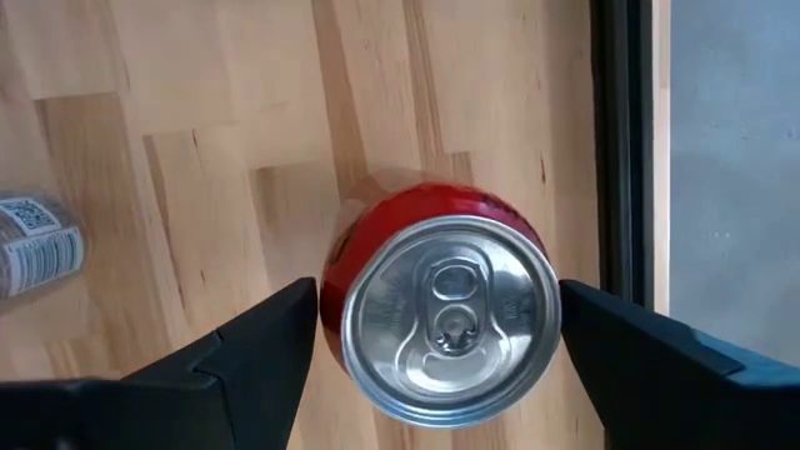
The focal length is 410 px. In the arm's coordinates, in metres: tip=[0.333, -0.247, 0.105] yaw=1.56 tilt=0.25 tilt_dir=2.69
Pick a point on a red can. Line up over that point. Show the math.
Red can: pixel (445, 318)
Going straight down, the gripper lands at: (446, 295)
Offset right in the picture ≈ -0.003 m
Offset up in the picture ≈ -0.002 m
Picture right, in the arm's axes = (cos(yaw), sin(yaw)) = (cos(1.56), sin(1.56)) = (0.011, 1.000)
Picture up, in the arm's axes = (-sin(yaw), cos(yaw)) = (-1.000, 0.011)
Move = offset right × picture right + offset up × picture up = -0.003 × (0.011, 1.000) + (-0.002) × (-1.000, 0.011) = (0.002, -0.003) m
Target = tip + move = (0.333, -0.247) + (0.002, -0.003) = (0.335, -0.250) m
Distance to move = √(0.002² + (-0.003)²) = 0.004 m
Lined up before the move (within 0.02 m)? 0.004 < 0.02, so yes
